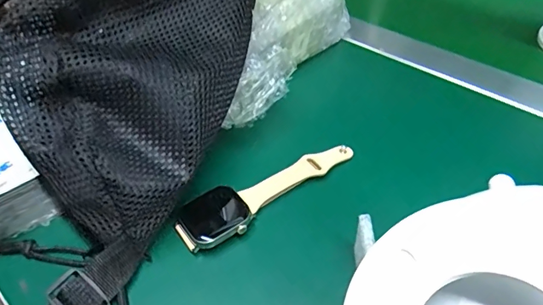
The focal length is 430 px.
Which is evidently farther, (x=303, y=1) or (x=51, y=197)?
(x=303, y=1)

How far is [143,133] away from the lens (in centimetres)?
25.3

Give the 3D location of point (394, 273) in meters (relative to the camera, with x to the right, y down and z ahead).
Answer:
(0.037, 0.036, 0.131)

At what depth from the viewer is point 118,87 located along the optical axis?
0.239 metres

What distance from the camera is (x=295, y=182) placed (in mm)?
295

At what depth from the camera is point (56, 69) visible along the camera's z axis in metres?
0.228

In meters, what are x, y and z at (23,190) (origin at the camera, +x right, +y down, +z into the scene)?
(-0.151, 0.023, 0.265)

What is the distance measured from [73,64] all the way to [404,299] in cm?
19.7

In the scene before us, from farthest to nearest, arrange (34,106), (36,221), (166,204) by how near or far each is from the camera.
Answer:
(36,221) > (166,204) > (34,106)

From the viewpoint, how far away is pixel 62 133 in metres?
0.235

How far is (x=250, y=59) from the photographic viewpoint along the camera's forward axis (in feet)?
1.096

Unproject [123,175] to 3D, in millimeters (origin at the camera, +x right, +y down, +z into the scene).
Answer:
(-80, 12, 237)

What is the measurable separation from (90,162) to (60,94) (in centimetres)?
4.1

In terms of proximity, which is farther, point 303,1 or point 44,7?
point 303,1

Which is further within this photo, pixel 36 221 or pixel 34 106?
pixel 36 221

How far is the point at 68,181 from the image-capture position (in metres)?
0.232

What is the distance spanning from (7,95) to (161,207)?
101mm

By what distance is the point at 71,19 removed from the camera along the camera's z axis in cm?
25.5

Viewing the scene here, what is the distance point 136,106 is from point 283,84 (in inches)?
4.61

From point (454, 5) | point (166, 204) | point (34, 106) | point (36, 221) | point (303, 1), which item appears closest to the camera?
point (34, 106)

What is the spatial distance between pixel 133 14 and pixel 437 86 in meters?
0.279

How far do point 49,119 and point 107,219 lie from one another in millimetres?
62

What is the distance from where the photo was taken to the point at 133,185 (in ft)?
0.780
